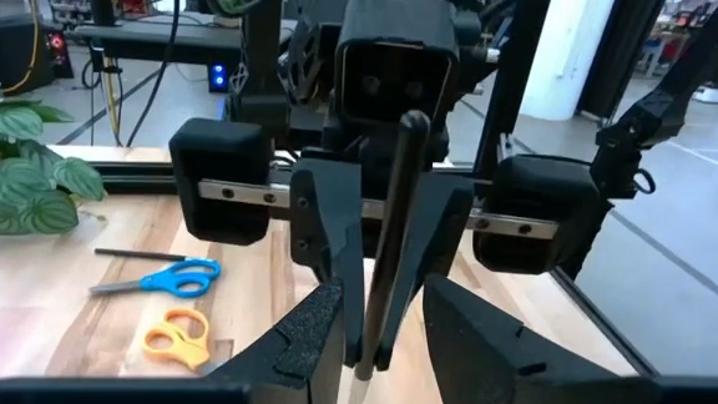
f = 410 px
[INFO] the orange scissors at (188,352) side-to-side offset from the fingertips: left by 14.2 cm
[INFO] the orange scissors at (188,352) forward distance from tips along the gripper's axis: 18.1 cm
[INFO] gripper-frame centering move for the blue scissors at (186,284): left by 17.7 cm, then down by 14.9 cm
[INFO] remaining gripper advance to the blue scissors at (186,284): 27.1 cm
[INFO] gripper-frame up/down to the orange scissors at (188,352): down by 16.2 cm
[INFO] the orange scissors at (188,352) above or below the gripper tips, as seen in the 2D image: below
